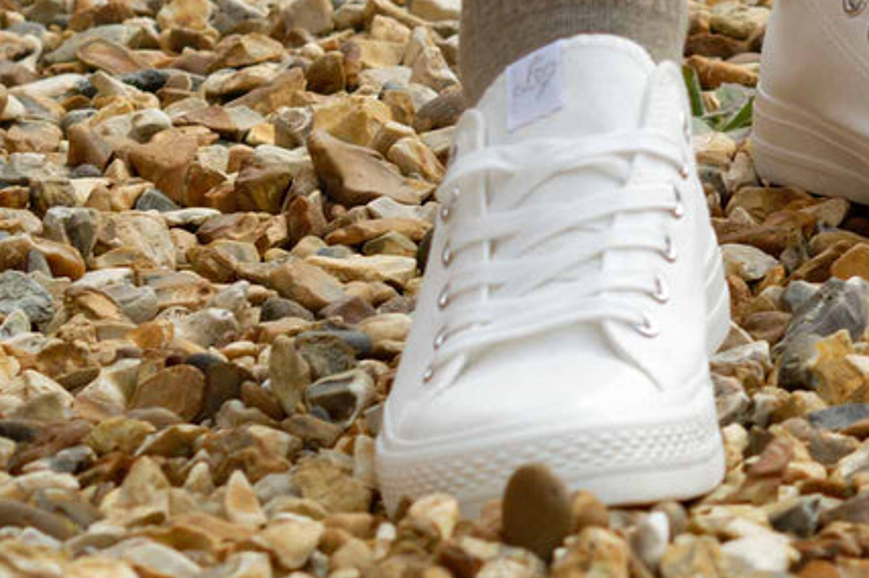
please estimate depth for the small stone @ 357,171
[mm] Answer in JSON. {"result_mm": 1274}
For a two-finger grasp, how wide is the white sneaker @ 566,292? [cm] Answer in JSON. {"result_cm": 8.6}
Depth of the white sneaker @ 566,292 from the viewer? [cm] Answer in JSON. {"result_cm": 105.7}
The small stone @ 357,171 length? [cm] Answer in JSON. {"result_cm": 4.1}
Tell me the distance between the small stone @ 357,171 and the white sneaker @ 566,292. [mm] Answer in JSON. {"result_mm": 232}
